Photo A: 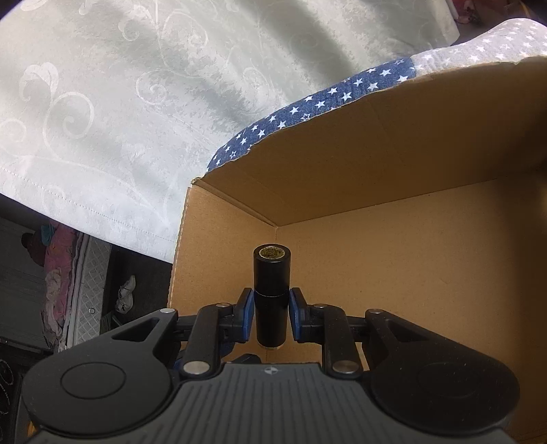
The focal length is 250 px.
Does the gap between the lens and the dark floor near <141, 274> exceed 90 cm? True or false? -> true
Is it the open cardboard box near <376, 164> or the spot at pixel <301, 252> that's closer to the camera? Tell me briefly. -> The open cardboard box near <376, 164>, it seems.
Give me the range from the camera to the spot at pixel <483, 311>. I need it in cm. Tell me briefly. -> 12.3 cm, roughly.
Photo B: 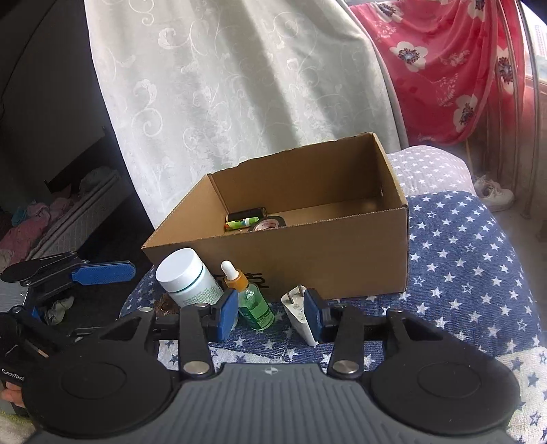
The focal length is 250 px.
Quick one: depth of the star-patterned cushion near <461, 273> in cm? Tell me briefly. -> Roughly 22.7 cm.
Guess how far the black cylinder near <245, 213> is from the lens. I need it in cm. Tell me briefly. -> About 46.8 cm from the camera.
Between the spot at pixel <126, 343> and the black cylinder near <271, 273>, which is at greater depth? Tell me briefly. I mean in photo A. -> My answer is the black cylinder near <271, 273>.
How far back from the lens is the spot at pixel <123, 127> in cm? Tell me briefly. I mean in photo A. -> Close to 29.7 cm.
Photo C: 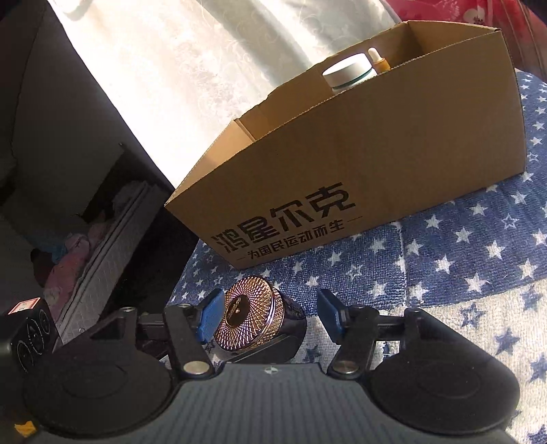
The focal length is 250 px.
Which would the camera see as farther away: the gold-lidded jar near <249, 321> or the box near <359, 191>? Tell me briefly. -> Probably the box.
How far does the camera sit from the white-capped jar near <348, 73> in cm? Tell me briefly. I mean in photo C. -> 19.5 cm from the camera.
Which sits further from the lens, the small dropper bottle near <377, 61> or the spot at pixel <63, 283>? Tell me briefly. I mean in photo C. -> The spot at pixel <63, 283>.
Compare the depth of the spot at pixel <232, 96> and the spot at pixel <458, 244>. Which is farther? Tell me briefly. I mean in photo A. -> My answer is the spot at pixel <232, 96>.
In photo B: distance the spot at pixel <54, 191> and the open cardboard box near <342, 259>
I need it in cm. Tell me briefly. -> My estimate is 369.5 cm.
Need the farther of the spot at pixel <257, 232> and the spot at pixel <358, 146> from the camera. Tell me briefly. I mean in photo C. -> The spot at pixel <257, 232>, by depth.
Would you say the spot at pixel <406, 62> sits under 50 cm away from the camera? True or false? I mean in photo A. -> true
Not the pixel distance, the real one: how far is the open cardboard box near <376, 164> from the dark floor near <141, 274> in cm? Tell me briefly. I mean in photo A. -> roughly 182.5 cm
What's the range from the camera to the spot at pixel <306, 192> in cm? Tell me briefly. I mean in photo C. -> Its depth is about 18.4 cm.
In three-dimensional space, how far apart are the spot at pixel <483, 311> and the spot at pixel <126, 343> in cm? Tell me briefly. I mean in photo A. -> Approximately 19.8 cm.
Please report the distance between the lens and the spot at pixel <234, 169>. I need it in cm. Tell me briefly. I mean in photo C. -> Somewhere near 18.1 cm.
